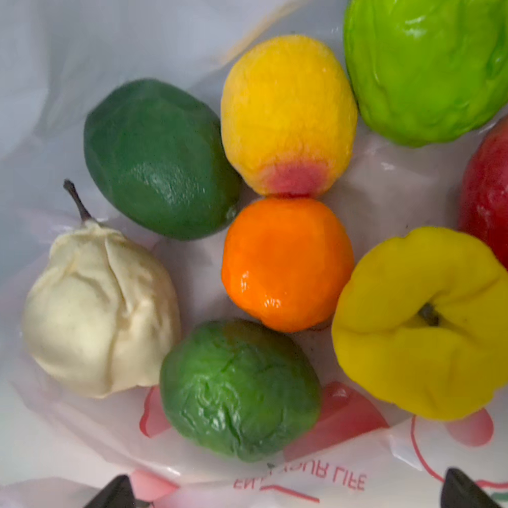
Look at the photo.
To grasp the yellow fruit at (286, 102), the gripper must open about 6.0 cm.
